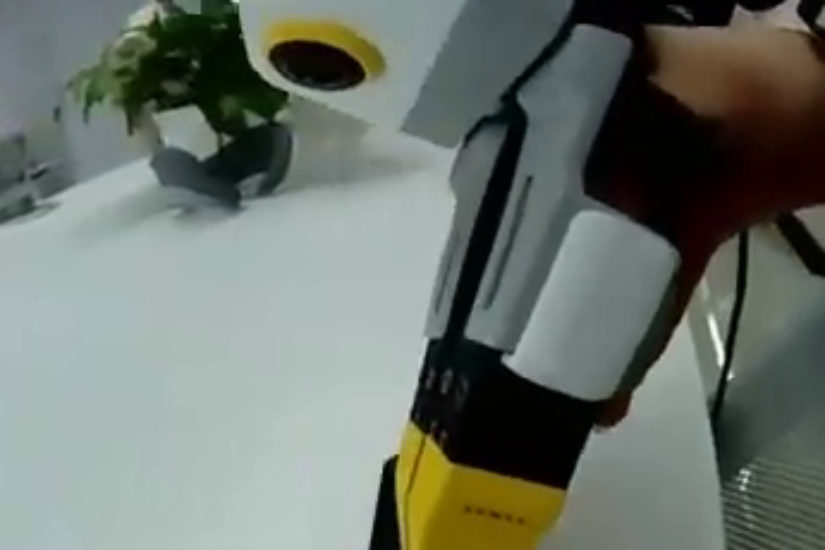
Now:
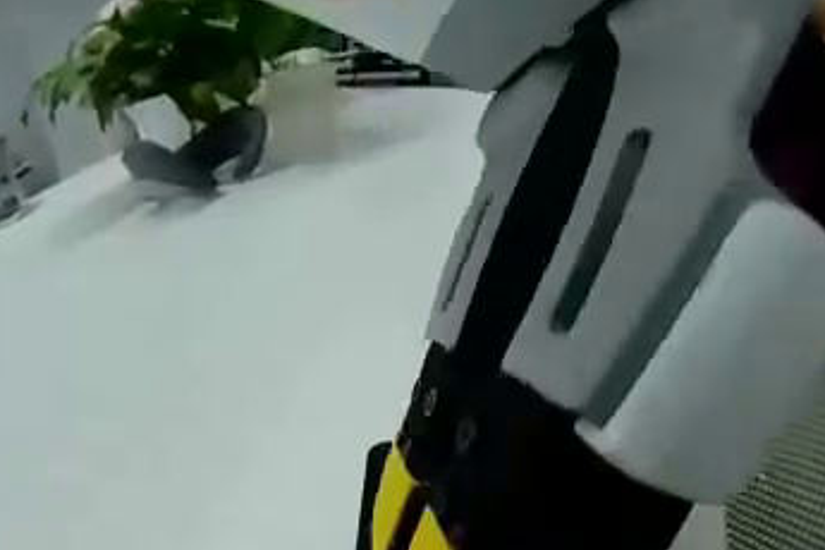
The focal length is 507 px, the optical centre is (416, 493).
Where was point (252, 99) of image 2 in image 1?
[279, 117]
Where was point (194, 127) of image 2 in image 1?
[221, 140]
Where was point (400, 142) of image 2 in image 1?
[417, 171]
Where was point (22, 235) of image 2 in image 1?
[40, 232]
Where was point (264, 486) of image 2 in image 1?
[285, 477]
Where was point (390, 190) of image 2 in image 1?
[408, 216]
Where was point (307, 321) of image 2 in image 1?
[328, 331]
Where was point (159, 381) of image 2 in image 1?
[182, 376]
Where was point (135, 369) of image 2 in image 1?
[158, 363]
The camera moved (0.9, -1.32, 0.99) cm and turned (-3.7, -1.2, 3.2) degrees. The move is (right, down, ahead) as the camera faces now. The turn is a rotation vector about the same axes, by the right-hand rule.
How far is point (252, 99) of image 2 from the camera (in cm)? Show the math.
Same point in image 1: (279, 117)
Lens distortion: too large to triangulate
Estimated depth: about 42.4 cm
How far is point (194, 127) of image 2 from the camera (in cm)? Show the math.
Same point in image 1: (221, 140)
Lens distortion: too large to triangulate
Estimated depth: about 44.1 cm
